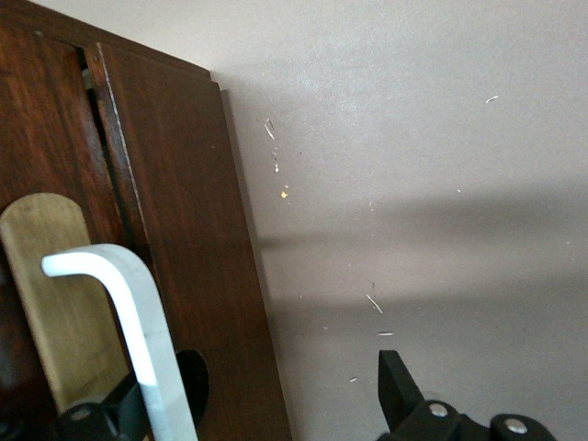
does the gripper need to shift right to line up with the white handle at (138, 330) no
